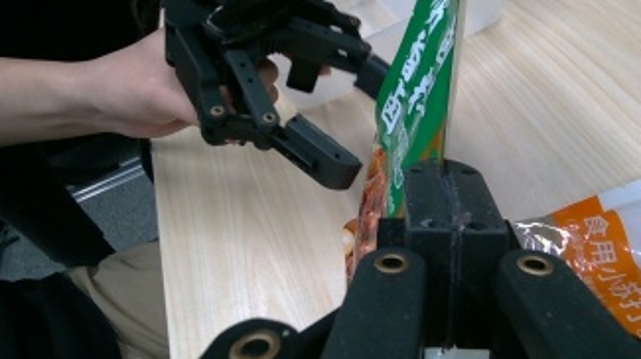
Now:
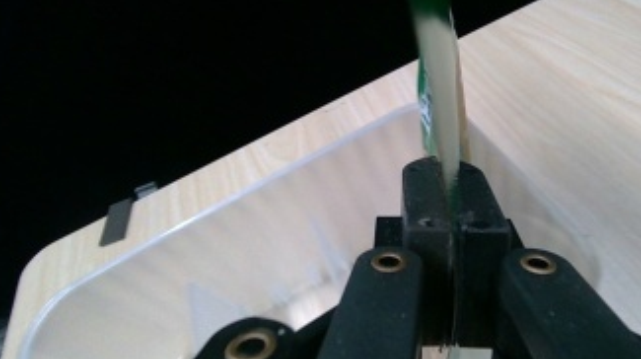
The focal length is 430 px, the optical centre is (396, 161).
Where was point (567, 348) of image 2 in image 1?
on the gripper
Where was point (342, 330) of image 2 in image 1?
on the gripper
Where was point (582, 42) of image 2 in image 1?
out of view
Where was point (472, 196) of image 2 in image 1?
on the gripper
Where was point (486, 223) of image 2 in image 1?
on the gripper
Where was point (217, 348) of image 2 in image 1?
on the gripper
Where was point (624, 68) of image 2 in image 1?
out of view
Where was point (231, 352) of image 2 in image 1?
on the gripper
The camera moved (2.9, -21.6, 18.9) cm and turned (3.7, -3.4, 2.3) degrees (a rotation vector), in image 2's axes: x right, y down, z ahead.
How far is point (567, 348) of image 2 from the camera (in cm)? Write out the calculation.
Match in image 1: it moves with the camera, so can't triangulate
Estimated depth ≈ 5.2 cm
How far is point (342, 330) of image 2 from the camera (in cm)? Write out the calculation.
Match in image 1: it moves with the camera, so can't triangulate
Estimated depth ≈ 5.6 cm
